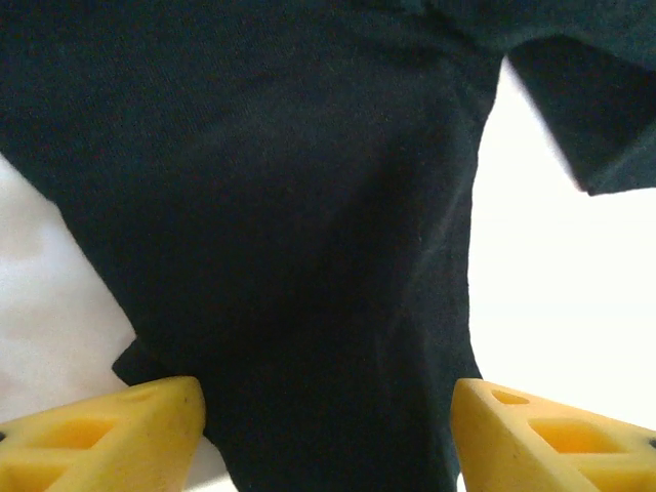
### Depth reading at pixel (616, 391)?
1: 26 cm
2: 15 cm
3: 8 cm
2: 15 cm

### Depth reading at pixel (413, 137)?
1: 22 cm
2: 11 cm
2: 11 cm

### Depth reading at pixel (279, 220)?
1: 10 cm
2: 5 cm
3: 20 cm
1: 10 cm

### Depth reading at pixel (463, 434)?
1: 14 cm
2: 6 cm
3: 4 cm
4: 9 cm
4: 9 cm

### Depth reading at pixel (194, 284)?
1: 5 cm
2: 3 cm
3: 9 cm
3: 9 cm

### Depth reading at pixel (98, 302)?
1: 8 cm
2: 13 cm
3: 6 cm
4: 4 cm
1: 8 cm

